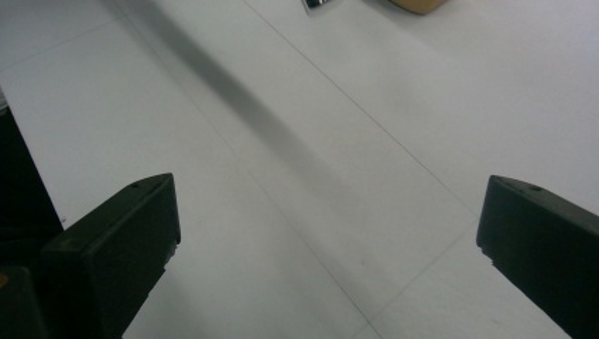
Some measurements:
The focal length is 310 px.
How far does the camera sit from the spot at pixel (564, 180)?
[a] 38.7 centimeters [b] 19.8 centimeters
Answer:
[b]
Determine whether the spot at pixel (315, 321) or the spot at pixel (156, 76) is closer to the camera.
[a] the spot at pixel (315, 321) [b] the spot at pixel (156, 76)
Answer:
[a]
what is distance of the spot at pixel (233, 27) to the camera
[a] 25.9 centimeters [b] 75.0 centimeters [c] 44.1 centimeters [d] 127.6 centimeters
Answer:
[a]
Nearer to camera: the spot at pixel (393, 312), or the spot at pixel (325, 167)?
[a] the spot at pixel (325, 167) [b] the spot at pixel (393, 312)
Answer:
[b]
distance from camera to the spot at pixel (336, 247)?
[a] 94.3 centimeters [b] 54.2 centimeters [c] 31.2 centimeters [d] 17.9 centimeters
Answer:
[d]
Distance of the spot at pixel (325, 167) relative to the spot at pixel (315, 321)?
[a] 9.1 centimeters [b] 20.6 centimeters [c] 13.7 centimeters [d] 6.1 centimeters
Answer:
[a]
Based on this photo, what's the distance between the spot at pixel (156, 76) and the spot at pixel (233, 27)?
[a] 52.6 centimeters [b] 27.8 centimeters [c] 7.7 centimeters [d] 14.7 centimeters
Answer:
[c]
